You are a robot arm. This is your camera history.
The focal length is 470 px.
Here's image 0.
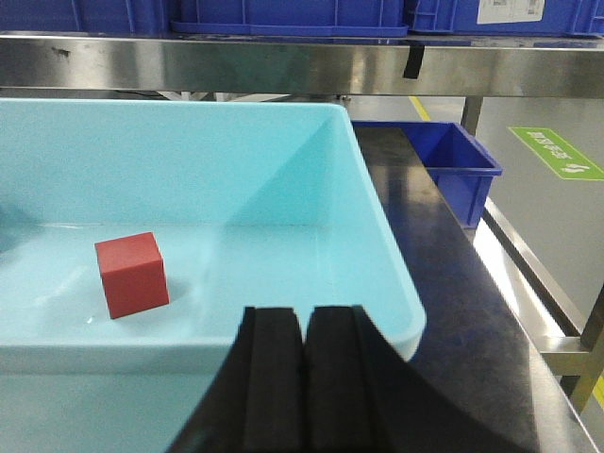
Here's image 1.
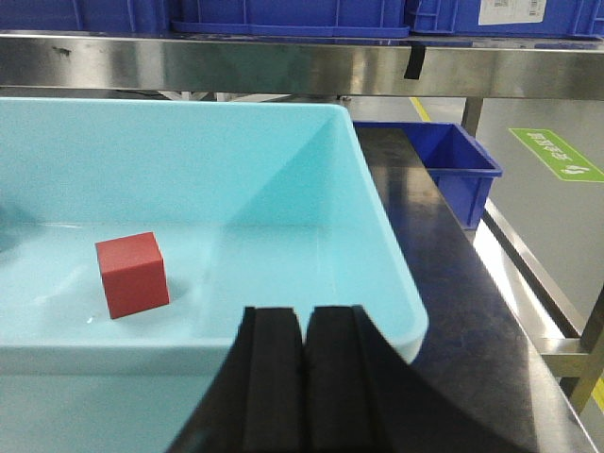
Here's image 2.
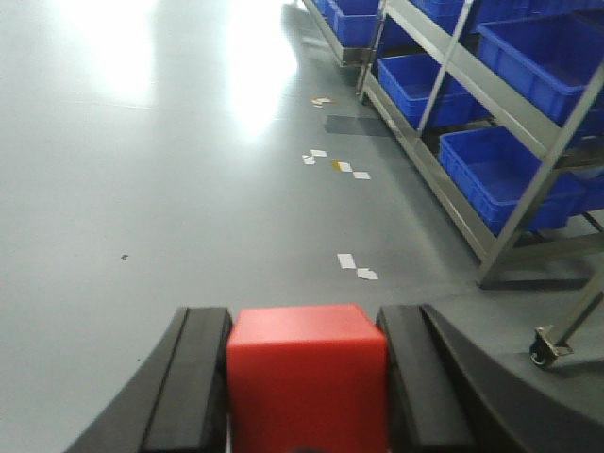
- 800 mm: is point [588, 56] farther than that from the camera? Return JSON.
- {"value": true}
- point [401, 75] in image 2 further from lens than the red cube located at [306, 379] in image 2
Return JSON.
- {"value": true}
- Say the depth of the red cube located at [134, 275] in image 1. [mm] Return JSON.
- {"value_mm": 274}
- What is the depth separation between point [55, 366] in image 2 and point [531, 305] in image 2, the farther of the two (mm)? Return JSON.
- {"value_mm": 457}
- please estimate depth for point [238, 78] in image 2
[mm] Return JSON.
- {"value_mm": 2476}
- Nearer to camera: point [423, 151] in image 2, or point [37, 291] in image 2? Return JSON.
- {"value": "point [37, 291] in image 2"}
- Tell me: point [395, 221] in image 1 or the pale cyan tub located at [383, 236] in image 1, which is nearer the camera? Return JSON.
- {"value": "pale cyan tub located at [383, 236] in image 1"}
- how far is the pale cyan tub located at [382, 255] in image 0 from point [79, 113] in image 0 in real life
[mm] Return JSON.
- {"value_mm": 255}
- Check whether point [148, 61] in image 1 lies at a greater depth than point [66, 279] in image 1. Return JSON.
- {"value": true}
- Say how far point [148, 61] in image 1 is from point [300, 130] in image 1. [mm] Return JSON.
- {"value_mm": 285}
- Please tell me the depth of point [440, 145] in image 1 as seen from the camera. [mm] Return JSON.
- {"value_mm": 1365}
